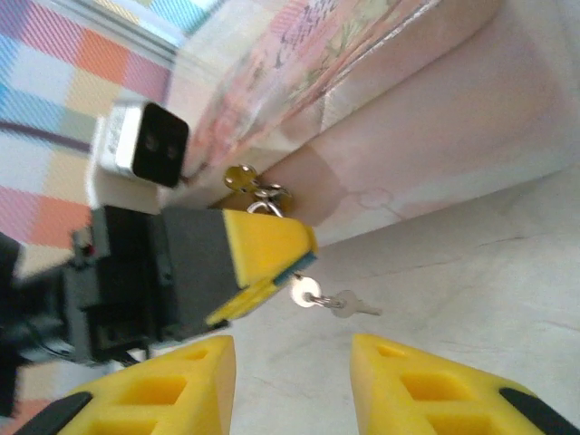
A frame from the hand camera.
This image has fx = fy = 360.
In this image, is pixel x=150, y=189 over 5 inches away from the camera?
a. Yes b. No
a
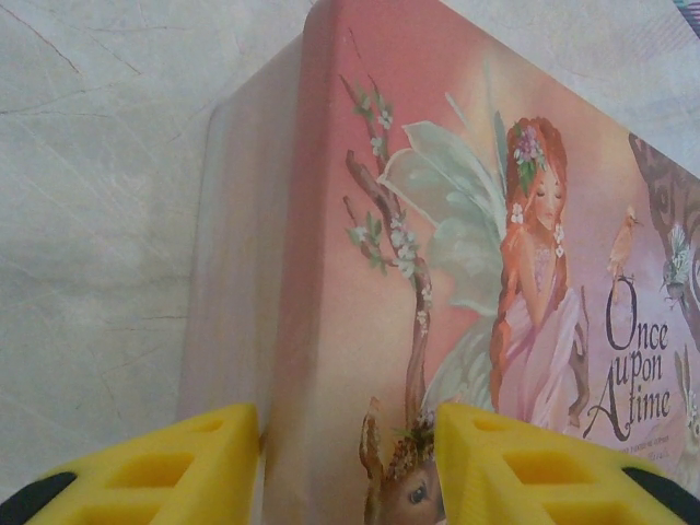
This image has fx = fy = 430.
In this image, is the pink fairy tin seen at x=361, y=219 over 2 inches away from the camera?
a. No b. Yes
b
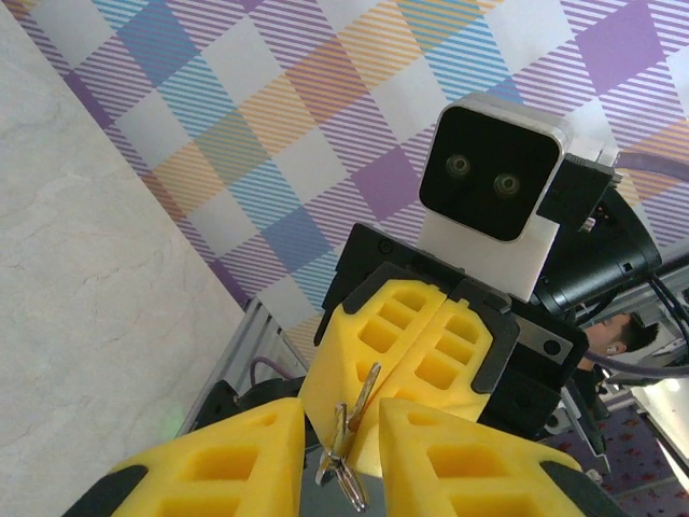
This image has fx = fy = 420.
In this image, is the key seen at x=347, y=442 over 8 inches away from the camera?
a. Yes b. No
b
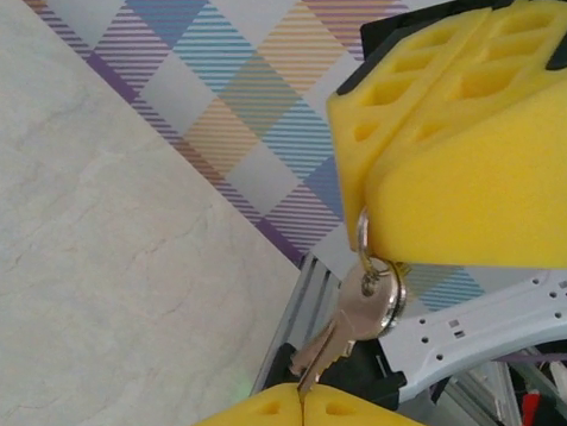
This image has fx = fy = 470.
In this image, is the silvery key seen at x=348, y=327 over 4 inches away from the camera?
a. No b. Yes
a
